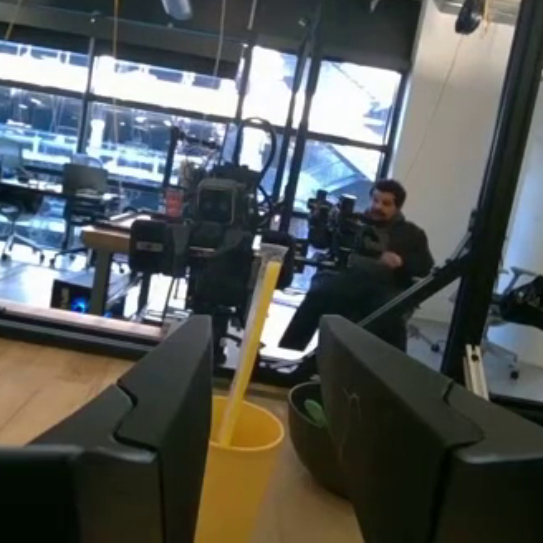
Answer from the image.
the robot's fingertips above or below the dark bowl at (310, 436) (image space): Above.
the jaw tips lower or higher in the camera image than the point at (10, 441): Higher.
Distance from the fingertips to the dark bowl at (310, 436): 42.0 centimetres.
